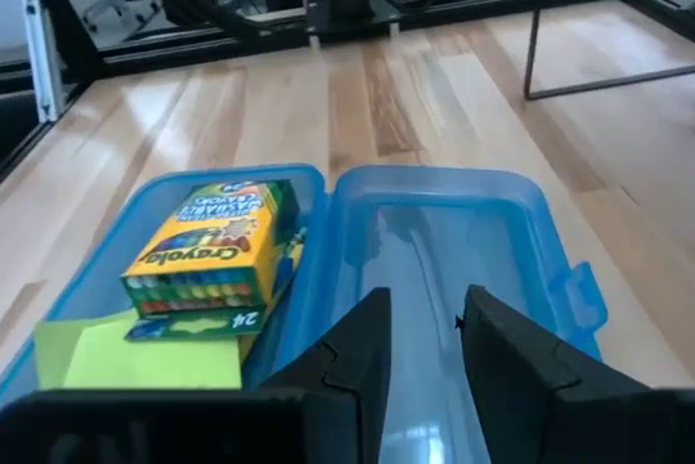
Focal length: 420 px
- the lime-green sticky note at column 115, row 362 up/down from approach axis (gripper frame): Down by 7 cm.
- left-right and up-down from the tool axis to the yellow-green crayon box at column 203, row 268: Left by 10 cm; down by 3 cm.
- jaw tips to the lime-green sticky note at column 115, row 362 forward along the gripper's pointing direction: 7 cm.
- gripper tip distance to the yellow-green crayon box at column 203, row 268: 14 cm.
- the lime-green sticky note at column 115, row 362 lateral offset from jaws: Left by 14 cm.
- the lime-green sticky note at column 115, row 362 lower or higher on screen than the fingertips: Lower.
